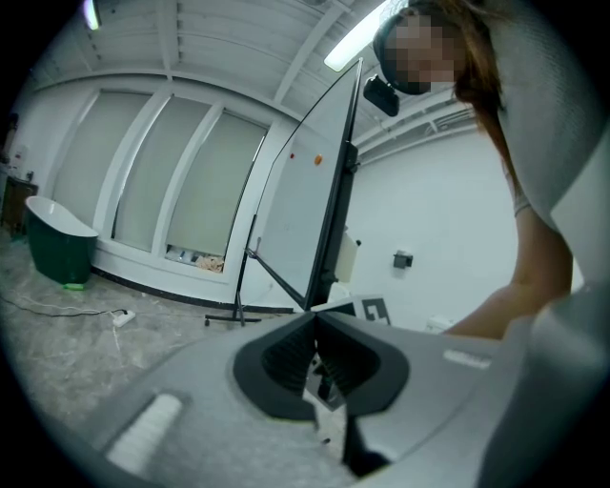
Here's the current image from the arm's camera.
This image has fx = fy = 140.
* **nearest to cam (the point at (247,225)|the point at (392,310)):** the point at (392,310)
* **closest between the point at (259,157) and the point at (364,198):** the point at (259,157)
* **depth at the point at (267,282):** 1.65 meters
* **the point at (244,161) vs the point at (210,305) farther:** the point at (244,161)
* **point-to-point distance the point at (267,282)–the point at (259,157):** 1.56 meters
